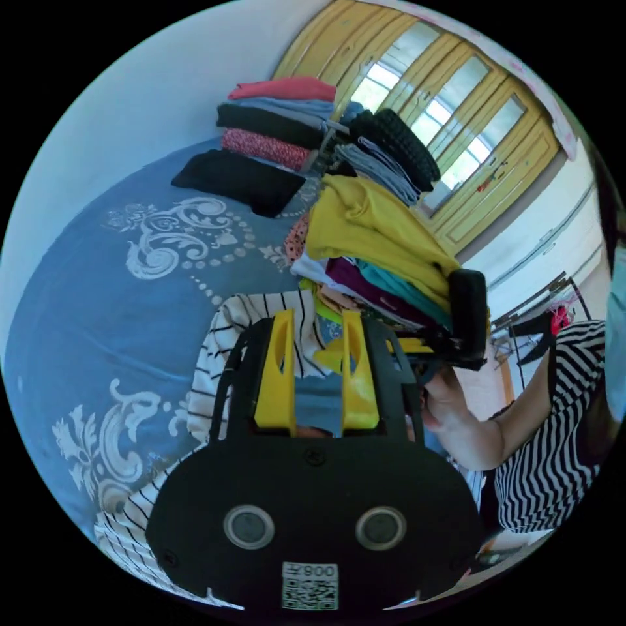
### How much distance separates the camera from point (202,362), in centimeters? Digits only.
24.2

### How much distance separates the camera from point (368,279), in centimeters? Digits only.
32.4

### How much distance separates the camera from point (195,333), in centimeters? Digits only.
26.7

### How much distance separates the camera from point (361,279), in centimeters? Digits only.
33.9

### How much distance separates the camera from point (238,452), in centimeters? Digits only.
4.7

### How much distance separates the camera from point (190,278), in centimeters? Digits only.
30.4

